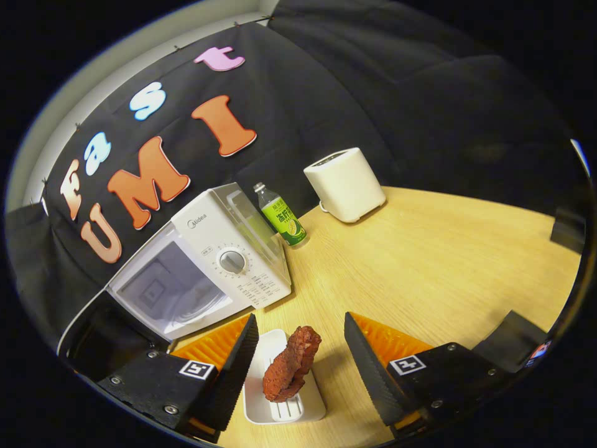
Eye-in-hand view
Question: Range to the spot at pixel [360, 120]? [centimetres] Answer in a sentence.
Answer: The range from the camera to the spot at pixel [360, 120] is 69.5cm.

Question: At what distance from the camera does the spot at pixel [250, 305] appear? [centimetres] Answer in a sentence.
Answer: The estimated depth of the spot at pixel [250, 305] from the camera is 35.4cm.

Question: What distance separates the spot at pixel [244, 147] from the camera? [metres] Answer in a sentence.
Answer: The z-distance from the camera to the spot at pixel [244, 147] is 0.681m.

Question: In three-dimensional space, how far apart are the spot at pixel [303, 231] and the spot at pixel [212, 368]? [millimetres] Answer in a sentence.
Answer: A straight line from the spot at pixel [303, 231] to the spot at pixel [212, 368] would be 448mm long.

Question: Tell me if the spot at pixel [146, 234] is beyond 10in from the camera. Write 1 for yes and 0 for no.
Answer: 1

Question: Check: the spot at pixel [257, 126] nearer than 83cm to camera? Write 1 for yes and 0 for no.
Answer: 1

